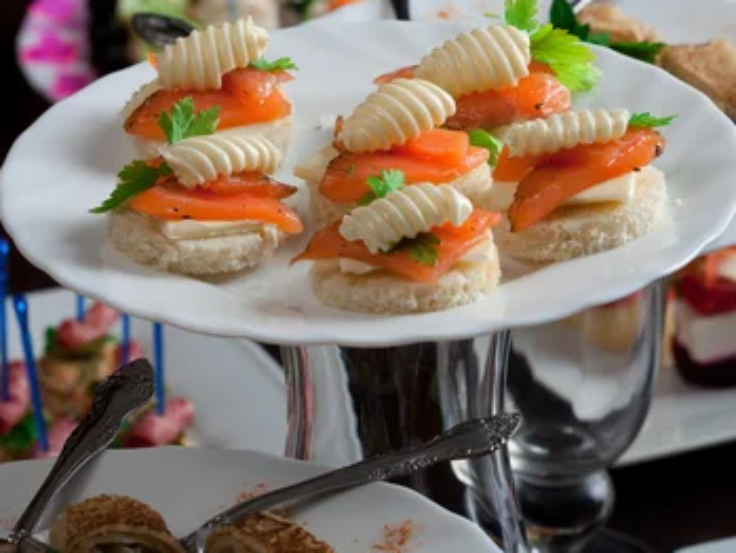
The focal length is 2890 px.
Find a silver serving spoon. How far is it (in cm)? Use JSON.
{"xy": [359, 475], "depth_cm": 93.9}
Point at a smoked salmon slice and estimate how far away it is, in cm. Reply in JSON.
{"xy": [401, 258], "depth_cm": 90.4}
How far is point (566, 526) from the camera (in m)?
1.19
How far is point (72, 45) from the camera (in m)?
1.62
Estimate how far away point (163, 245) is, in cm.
92.7
